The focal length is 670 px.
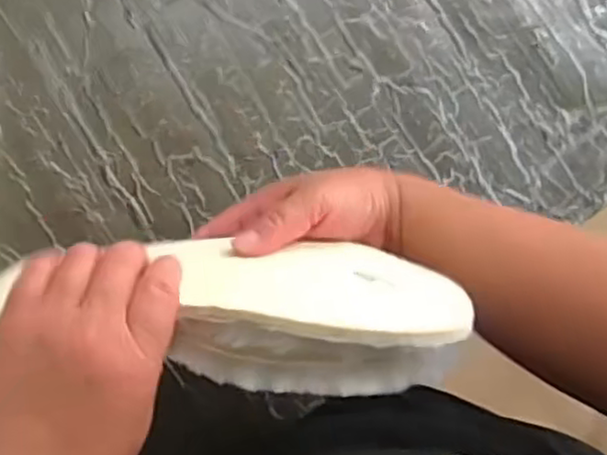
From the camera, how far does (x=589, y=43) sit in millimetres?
538

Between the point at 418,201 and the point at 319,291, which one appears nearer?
the point at 319,291

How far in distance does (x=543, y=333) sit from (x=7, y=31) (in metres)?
0.407

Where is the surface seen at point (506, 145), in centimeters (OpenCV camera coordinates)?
(15.3, -6.5, 52.9)

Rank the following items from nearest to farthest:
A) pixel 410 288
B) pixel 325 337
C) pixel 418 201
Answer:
1. pixel 325 337
2. pixel 410 288
3. pixel 418 201

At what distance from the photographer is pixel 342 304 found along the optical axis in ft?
1.111

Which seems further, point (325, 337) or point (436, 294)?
point (436, 294)

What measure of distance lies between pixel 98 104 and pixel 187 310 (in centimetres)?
22.5

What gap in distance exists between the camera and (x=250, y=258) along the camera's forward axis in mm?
369

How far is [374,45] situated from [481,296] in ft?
0.721

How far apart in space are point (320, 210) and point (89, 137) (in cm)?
20.2

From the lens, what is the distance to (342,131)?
20.03 inches

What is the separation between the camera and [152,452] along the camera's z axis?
1.574 ft

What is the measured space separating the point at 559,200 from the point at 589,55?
11.7cm

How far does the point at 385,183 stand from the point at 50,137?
0.247 metres

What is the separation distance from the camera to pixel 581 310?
1.198 ft

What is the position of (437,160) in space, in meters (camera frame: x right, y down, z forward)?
(0.100, -0.053, 0.521)

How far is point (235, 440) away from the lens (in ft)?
1.615

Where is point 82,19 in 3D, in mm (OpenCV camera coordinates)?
(-167, -157, 475)

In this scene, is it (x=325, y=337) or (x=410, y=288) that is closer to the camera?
(x=325, y=337)

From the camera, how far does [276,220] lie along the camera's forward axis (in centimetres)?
37.6

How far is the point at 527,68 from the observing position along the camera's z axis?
1.739ft

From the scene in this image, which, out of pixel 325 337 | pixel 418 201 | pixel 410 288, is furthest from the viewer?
pixel 418 201
